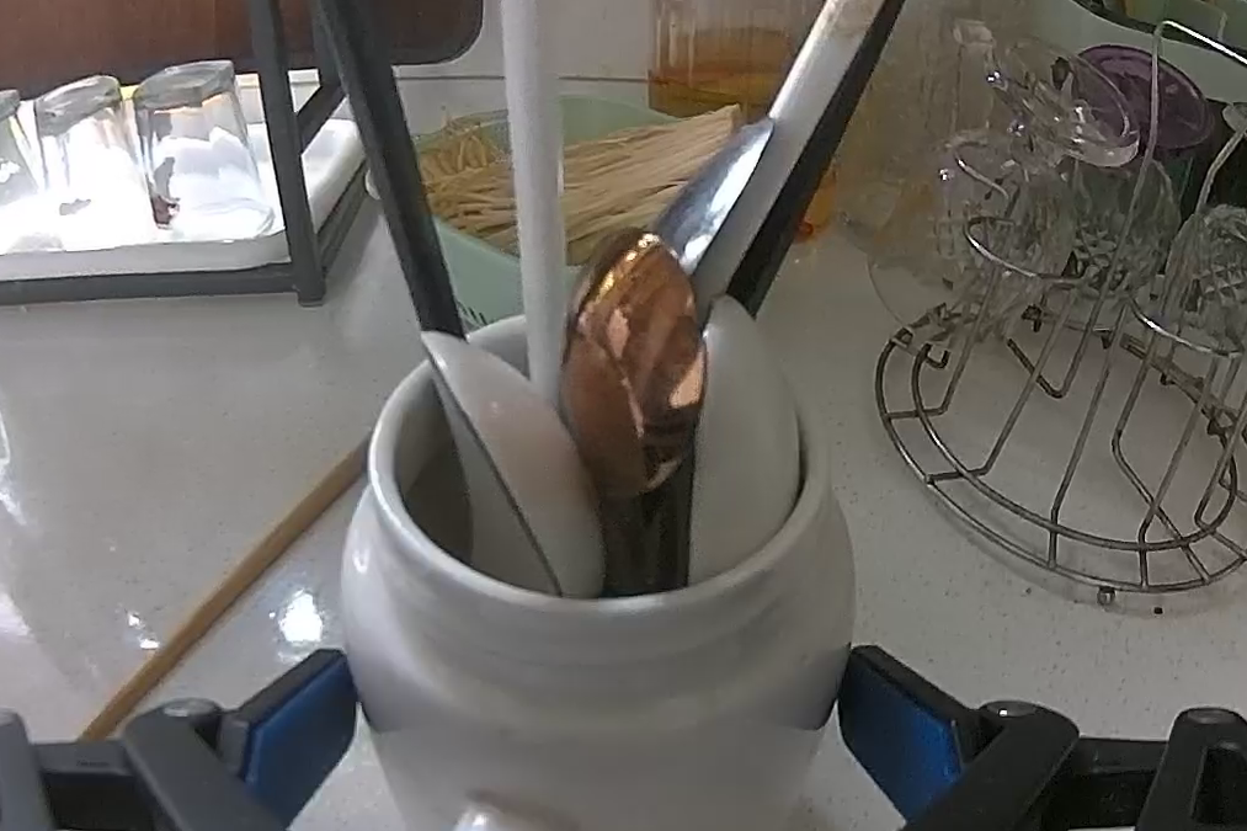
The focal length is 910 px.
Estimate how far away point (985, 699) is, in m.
0.236
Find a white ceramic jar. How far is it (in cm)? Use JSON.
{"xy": [592, 656], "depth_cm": 9.6}
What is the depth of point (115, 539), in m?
0.280
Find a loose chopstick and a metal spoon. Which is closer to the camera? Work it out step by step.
Loose chopstick: pixel (235, 595), depth ≈ 26.4 cm
Metal spoon: pixel (635, 373), depth ≈ 9.8 cm
Compare the depths: 9.8 < 26.4
Answer: metal spoon
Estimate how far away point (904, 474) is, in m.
0.308
